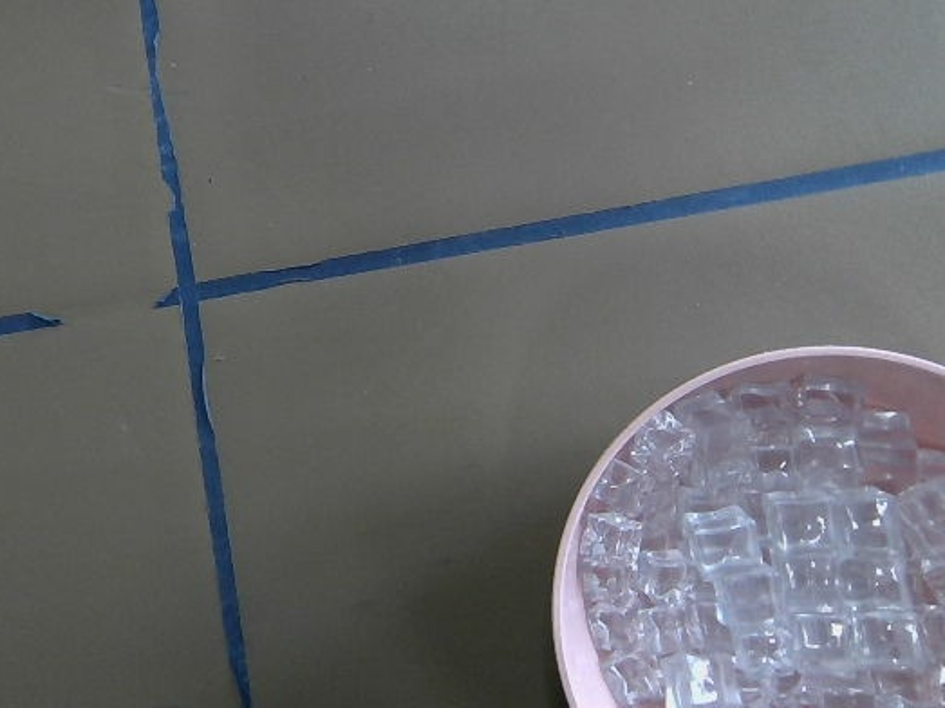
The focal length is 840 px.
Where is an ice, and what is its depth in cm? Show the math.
Position in the image: (721, 537)
Endpoints: (689, 547), (755, 531)
Apparent size = sqrt((755 - 689)**2 + (547 - 531)**2) = 68 px
Physical size ~ 2.8 cm
Depth = focal length * physical size / apparent size = 840 * 2.8 / 68 = 34.6 cm
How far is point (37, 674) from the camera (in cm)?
45.0
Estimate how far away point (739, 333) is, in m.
0.401
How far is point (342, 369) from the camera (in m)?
0.431
